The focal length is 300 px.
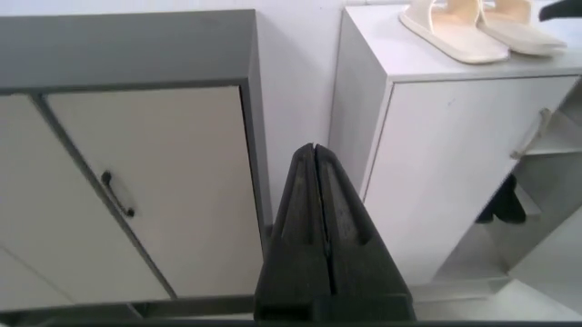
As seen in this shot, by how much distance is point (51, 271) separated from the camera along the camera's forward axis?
618 millimetres

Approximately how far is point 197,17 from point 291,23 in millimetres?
161

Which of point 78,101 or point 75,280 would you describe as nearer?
point 78,101

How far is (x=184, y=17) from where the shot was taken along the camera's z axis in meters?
0.49

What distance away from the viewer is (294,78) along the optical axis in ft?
2.01

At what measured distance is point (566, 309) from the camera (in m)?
0.87

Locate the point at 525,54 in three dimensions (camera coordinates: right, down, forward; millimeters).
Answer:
(285, -137, 360)

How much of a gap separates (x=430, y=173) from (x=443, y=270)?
0.48 m

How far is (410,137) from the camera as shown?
1.344 ft

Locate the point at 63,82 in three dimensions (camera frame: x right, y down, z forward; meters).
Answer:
(-0.266, -0.099, 0.345)

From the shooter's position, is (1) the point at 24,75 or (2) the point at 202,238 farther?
(2) the point at 202,238

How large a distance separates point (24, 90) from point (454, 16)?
54.5 centimetres

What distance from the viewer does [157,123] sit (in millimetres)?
381

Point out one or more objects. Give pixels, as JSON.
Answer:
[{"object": "pale handle", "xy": [536, 134]}]

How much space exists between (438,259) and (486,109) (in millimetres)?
444

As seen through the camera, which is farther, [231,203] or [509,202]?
[509,202]

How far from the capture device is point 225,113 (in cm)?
37.8

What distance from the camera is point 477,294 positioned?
880mm
